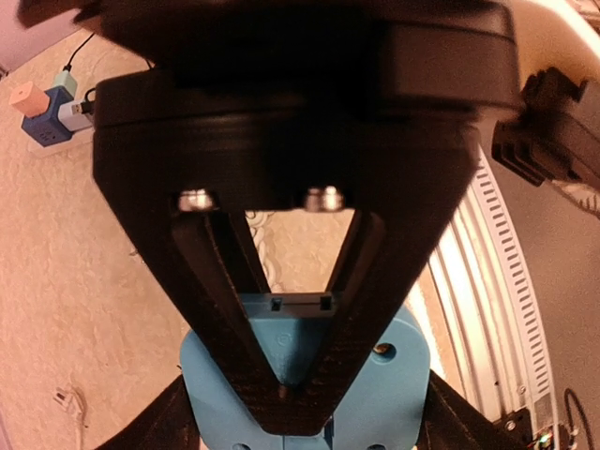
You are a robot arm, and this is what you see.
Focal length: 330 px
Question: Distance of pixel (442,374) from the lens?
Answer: 32.8 cm

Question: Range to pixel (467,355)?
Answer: 33.1 cm

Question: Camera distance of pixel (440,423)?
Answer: 6.8 cm

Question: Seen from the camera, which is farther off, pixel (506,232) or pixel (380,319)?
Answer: pixel (506,232)

